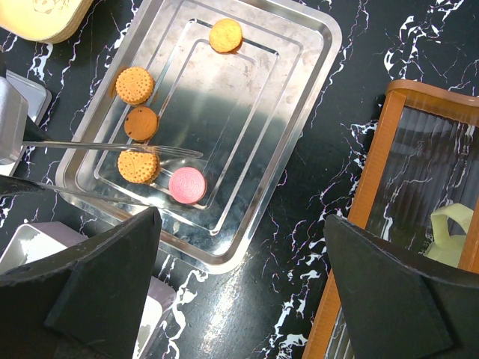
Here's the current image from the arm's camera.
The camera depth at the plain orange cookie at pixel 142,120 is 36.7 centimeters.
The camera depth at the steel tray at pixel 236,108 is 36.9 centimeters.
To fit around the pink cookie at pixel 187,185, the fingers should spread 4.5 centimeters.
The breadth of the plain orange cookie at pixel 142,120 is about 4.1 centimeters.
From the image, the width of the dotted orange cookie at pixel 133,85 is estimated at 4.6 centimeters.
